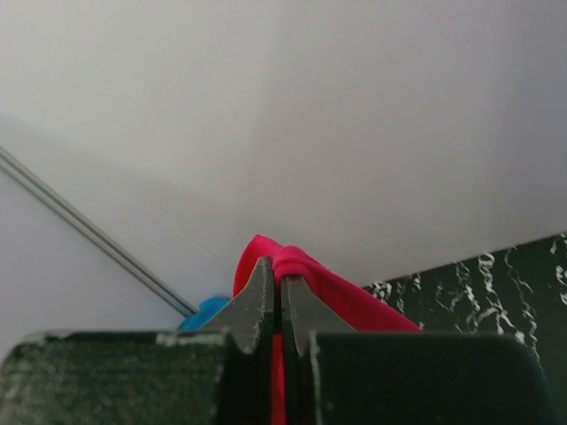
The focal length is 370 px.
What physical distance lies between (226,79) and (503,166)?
45.0cm

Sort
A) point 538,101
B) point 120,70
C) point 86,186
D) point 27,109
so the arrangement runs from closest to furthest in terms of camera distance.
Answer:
point 538,101
point 120,70
point 27,109
point 86,186

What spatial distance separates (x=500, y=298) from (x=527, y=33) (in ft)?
1.314

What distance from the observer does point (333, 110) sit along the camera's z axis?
57.4cm

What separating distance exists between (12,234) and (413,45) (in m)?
0.864

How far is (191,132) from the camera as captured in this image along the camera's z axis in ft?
2.179

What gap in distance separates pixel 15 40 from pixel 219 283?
64.5cm

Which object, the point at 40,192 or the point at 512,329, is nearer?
the point at 512,329

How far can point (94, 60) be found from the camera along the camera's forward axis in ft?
2.030

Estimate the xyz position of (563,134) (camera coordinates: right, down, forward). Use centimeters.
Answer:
(39.5, -10.9, 52.0)

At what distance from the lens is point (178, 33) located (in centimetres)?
55.7

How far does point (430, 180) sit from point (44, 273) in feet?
2.713

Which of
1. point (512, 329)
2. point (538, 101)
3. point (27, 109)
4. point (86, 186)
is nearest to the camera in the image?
point (538, 101)

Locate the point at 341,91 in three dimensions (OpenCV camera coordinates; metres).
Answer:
(0.085, -0.179, 0.552)

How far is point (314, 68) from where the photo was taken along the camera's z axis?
0.540m

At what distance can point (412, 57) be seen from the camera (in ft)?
1.635

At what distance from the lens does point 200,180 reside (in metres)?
0.733

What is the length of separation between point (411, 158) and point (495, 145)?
121 millimetres

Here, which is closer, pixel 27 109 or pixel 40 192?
pixel 27 109

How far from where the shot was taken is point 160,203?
801 millimetres

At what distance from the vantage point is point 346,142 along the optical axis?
605 millimetres

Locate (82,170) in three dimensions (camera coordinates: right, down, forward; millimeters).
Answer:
(-433, -90, 794)

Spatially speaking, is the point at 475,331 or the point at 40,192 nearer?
the point at 475,331
